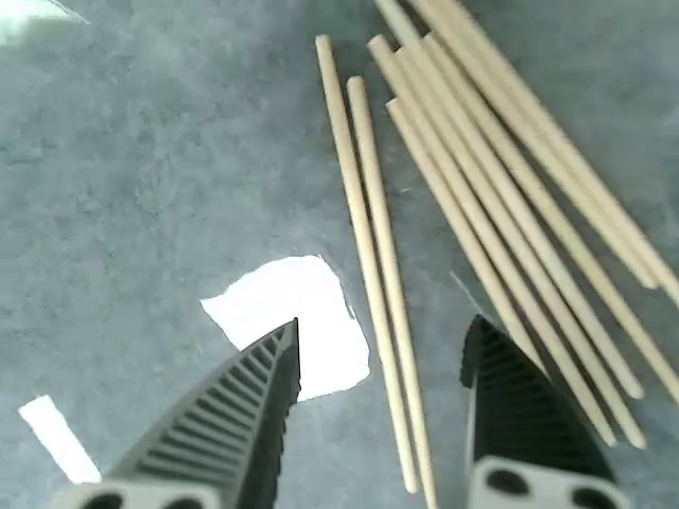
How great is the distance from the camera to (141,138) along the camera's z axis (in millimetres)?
178

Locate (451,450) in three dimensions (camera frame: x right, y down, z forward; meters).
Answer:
(0.051, 0.087, 0.216)

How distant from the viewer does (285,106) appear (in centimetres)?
17.3

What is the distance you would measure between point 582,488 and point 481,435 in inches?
0.70

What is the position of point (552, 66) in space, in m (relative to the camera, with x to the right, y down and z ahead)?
(0.075, -0.066, 0.168)

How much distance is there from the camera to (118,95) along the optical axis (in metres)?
0.17

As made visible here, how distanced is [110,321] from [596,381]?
0.668ft

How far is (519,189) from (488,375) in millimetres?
97

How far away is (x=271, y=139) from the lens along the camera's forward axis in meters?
0.18

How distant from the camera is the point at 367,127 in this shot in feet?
0.56

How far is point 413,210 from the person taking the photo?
7.21 inches

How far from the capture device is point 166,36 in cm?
16.8

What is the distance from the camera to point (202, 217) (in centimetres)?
18.6

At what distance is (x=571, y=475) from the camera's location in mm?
75

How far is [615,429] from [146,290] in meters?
0.21

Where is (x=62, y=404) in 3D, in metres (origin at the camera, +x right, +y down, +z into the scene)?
(-0.122, 0.066, 0.212)

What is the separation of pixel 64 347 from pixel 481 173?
0.18 metres

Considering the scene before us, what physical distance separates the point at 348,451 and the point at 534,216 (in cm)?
12.9

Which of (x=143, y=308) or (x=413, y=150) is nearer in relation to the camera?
(x=413, y=150)

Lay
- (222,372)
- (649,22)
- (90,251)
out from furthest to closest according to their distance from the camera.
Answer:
(90,251)
(649,22)
(222,372)

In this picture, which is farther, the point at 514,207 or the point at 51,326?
the point at 51,326

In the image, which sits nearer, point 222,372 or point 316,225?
point 222,372

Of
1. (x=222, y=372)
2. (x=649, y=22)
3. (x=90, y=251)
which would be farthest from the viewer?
(x=90, y=251)
